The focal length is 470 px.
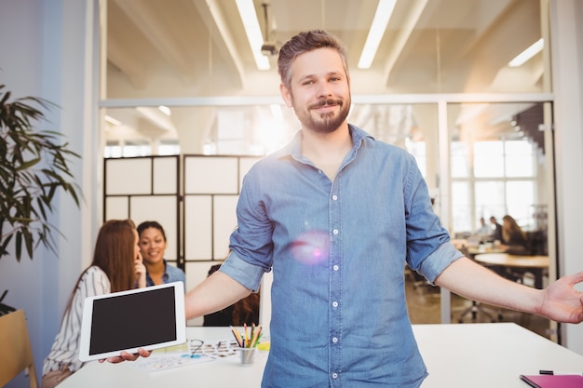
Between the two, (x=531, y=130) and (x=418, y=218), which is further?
(x=531, y=130)

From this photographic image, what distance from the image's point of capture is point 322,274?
1228 mm

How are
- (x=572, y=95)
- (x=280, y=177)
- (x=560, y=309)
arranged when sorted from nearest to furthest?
(x=560, y=309) < (x=280, y=177) < (x=572, y=95)

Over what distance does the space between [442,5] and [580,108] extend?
1.47m

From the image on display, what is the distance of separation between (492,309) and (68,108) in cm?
461

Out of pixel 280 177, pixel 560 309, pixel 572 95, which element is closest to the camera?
pixel 560 309

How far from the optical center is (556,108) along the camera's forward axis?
13.2 ft

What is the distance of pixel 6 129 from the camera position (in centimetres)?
349

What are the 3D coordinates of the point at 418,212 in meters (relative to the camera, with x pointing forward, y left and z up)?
(1.32, -0.36, -0.05)

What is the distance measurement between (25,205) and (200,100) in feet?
5.88

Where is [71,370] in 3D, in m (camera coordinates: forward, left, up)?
(2.43, 1.15, -0.92)

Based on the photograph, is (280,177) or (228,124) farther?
(228,124)

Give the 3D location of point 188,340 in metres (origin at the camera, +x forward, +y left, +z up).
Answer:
(2.33, 0.51, -0.73)

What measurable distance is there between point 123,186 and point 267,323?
2.55 m

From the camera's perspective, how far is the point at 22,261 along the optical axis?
3779 millimetres

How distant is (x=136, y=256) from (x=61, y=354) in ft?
2.90

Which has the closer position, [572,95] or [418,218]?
[418,218]

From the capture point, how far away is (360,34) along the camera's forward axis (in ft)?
13.7

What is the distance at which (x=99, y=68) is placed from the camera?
416 cm

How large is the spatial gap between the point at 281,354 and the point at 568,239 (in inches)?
141

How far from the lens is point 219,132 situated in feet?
13.6

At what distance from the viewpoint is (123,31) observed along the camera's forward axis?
13.9 feet

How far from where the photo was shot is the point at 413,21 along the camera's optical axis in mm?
4145
